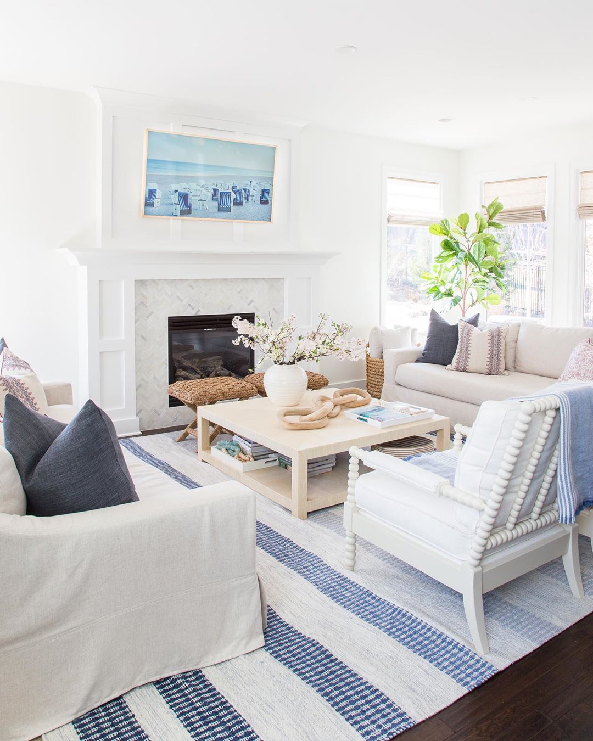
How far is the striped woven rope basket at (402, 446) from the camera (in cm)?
383.4
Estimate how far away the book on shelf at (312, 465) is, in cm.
376.2
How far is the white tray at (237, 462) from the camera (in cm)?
383.4
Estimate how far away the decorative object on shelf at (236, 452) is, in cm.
397.7
